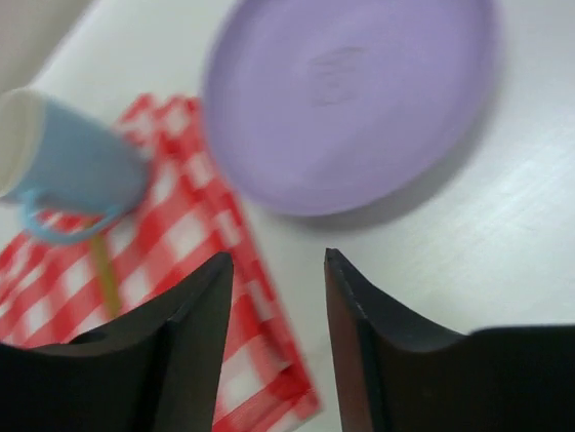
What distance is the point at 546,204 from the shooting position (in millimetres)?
195

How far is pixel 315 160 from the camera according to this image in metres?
0.265

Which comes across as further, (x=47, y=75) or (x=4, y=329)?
(x=47, y=75)

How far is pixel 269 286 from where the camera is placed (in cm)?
26.6

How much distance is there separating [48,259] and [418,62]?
367 mm

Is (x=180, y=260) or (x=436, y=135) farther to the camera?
(x=180, y=260)

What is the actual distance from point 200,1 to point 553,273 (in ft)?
1.130

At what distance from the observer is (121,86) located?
0.393 m

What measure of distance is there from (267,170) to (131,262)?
0.137 meters

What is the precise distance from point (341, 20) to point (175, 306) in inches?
9.75

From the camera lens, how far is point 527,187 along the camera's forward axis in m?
0.200

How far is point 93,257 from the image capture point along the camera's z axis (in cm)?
35.5

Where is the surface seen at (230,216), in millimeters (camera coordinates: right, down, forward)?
(-41, 0, 289)

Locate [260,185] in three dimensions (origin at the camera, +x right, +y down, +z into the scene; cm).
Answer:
(-1.8, -2.1, 27.8)

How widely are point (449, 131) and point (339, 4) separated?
0.420 ft

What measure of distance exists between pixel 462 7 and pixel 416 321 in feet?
0.733

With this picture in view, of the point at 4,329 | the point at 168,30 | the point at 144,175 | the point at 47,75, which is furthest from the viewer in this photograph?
the point at 47,75

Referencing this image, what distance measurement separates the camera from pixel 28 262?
40.5 centimetres

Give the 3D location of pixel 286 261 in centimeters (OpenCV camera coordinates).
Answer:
(-0.1, 2.9, 26.3)

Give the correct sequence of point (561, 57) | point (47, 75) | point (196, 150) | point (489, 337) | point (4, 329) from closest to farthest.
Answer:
point (489, 337) < point (561, 57) < point (196, 150) < point (4, 329) < point (47, 75)

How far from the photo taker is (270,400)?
23.3 cm

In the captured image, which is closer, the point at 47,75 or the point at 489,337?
the point at 489,337

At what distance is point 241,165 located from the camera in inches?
11.27
